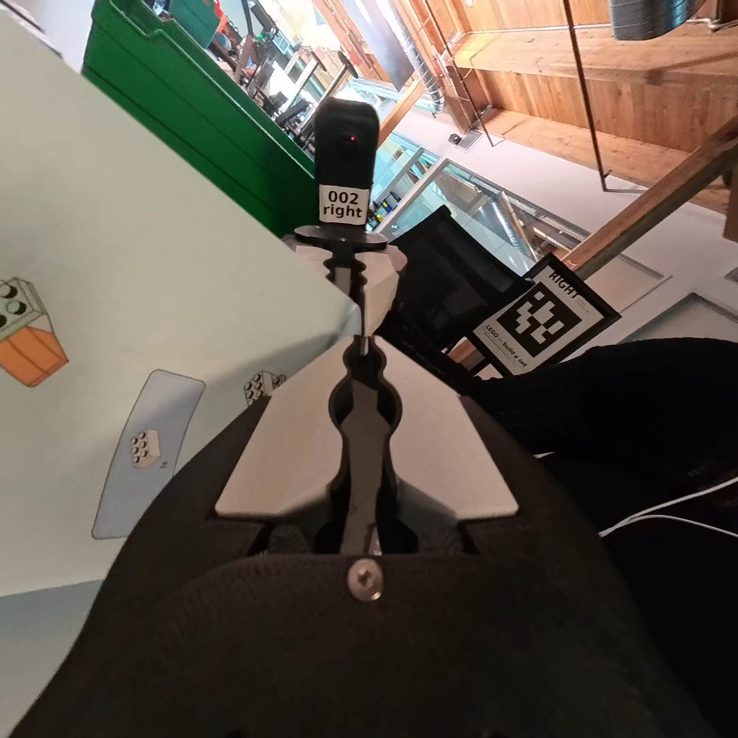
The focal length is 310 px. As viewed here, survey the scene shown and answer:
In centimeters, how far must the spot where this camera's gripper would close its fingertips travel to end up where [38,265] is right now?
11.3

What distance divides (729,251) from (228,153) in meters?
4.301

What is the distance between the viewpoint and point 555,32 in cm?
335.3

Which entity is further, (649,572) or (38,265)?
(649,572)

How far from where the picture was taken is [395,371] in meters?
0.107

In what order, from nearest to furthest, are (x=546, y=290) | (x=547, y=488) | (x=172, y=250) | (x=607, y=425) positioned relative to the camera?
(x=547, y=488) < (x=172, y=250) < (x=607, y=425) < (x=546, y=290)

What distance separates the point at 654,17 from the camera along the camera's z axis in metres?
1.740

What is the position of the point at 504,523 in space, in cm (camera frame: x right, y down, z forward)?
(2.7, 3.1, 6.2)

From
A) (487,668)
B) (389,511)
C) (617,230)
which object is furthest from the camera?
(617,230)

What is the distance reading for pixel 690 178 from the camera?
2.022 metres

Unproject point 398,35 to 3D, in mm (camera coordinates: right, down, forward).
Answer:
(411, -4723, 4390)

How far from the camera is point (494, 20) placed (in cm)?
400.3

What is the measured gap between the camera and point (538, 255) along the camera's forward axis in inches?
175.28

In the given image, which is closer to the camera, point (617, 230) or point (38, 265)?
point (38, 265)

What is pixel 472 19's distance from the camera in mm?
4324

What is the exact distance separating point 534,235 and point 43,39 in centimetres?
519.0

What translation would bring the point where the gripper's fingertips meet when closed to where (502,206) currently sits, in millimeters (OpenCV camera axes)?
(2123, -2567, 4771)

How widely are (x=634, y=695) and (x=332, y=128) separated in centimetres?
27.5

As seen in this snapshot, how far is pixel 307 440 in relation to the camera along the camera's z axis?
0.263 feet

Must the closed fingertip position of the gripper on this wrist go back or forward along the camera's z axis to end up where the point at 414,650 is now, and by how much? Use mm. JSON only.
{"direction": "back", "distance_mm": 109}

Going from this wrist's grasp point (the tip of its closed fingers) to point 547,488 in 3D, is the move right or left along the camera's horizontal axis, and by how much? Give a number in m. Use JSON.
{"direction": "right", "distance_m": 0.040}

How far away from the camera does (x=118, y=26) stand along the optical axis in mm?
202

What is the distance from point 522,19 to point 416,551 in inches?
226.03

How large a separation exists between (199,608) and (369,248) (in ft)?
0.735

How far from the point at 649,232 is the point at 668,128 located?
1.025 metres

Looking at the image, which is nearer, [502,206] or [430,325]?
[430,325]

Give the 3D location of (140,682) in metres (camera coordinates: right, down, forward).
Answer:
(-0.030, 0.041, 0.040)
